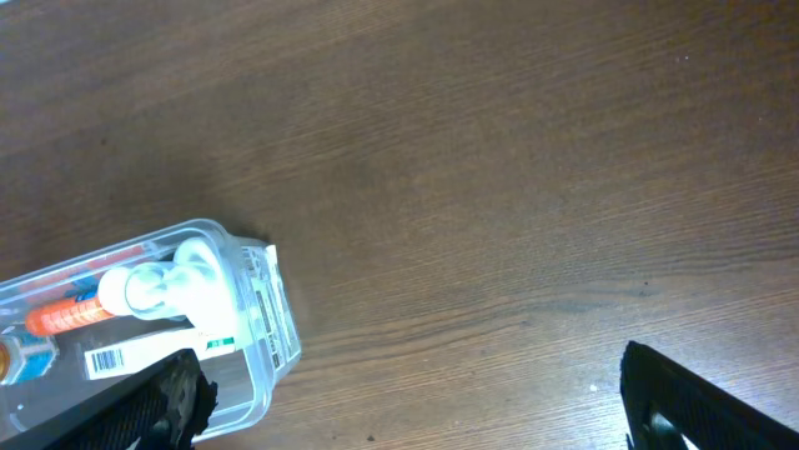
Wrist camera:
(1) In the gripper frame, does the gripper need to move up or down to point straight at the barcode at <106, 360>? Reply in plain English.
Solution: To aim directly at the barcode at <106, 360>, the end effector must shift, in its own frame, down.
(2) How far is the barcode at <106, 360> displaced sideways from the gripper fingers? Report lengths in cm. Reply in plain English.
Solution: Measured left/right from the fingertips, the barcode at <106, 360> sits 22.0 cm left.
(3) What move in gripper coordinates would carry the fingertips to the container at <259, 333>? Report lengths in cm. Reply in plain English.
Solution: The TCP reaches the container at <259, 333> after a tool-frame translation of 8.9 cm left, 10.1 cm down and 13.5 cm forward.
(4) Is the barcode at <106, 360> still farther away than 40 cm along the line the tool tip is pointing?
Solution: No.
